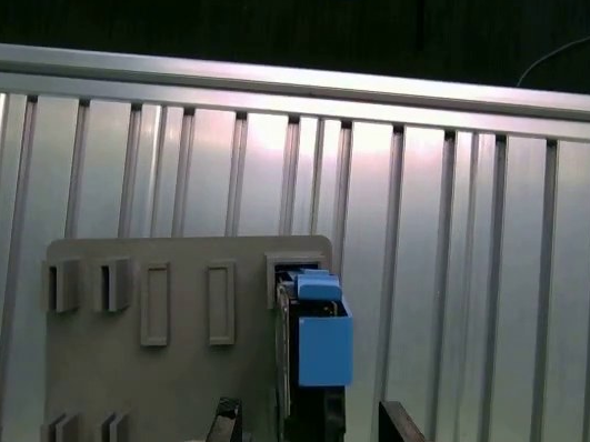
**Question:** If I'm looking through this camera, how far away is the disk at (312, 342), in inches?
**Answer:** Maybe 6.5 in.

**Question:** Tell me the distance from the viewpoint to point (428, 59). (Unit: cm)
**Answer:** 117.0 cm, roughly.

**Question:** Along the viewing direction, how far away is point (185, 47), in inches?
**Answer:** Looks like 45.3 in.

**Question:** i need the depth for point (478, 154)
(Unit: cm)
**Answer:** Depth: 33.8 cm.

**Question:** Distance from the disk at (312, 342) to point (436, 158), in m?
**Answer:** Looks like 0.217 m.

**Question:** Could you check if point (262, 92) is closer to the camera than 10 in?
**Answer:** No.

